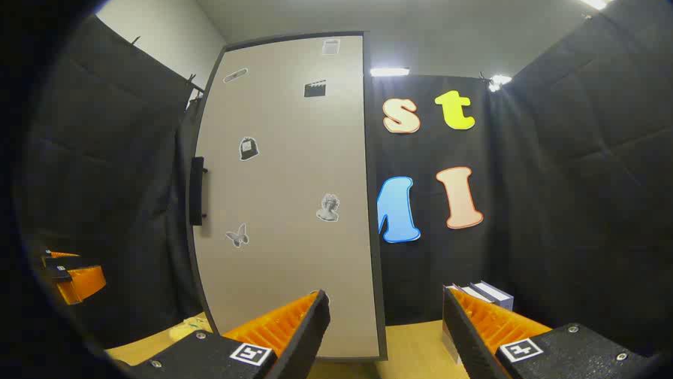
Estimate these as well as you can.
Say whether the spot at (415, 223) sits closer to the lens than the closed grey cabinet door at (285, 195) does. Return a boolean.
False
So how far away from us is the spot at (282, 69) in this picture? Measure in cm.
It's roughly 47 centimetres from the lens.
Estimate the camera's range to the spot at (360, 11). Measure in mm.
It's roughly 1789 millimetres from the lens.
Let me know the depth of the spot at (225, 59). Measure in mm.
That's 496 millimetres.
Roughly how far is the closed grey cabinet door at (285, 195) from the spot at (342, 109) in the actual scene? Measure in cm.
About 21 centimetres, straight-line.
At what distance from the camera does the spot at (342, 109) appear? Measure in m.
The camera is 0.44 metres from the spot at (342, 109).
